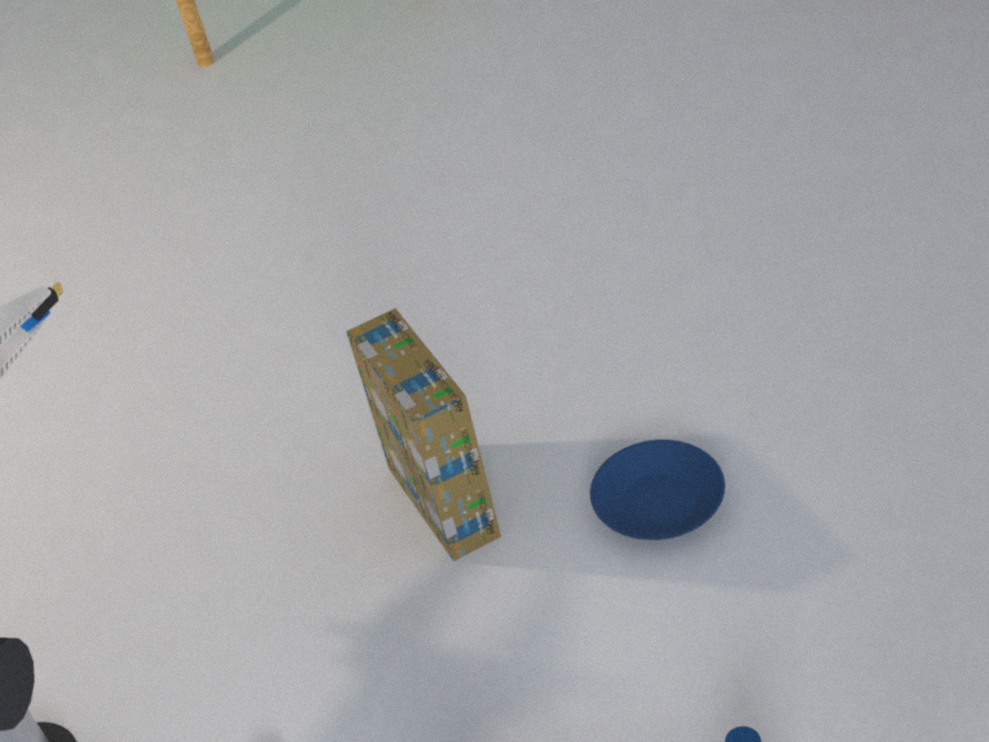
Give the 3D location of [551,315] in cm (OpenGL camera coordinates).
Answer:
(7.0, 6.8, -192.0)

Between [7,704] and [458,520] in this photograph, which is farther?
[458,520]

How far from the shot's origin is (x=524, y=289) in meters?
1.96

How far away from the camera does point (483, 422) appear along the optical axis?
5.917 ft

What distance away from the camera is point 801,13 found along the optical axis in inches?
91.27

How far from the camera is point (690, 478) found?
1.68m

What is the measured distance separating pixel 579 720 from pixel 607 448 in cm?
35.4

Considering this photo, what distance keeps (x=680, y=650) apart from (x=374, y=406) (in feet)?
1.36

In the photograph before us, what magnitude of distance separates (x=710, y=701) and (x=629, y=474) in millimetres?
299

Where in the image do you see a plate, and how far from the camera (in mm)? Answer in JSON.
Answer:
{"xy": [657, 490], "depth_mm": 1678}

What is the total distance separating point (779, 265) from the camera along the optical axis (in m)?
1.92

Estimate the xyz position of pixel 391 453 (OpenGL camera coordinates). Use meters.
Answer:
(-0.113, -0.090, -1.713)

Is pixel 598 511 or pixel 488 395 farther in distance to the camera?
pixel 488 395

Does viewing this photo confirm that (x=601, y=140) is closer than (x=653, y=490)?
No

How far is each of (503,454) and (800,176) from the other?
1.929 ft

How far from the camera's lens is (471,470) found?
1592 mm

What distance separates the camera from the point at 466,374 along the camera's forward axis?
186.7cm

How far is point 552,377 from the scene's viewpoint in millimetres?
1839
